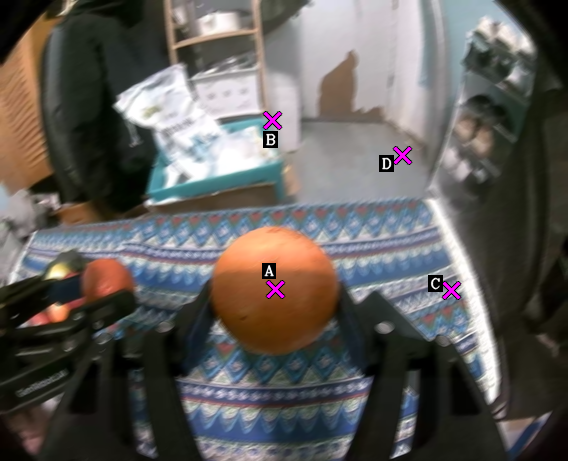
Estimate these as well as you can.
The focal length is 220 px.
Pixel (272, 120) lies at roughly 102.7 cm from the camera.
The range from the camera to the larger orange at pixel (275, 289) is 8.1 cm.
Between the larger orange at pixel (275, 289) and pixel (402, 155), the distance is 144.5 cm.
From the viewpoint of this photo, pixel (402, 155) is 117.0 cm away.
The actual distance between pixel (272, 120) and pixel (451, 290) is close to 105.8 cm.
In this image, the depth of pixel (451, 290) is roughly 24.4 cm.
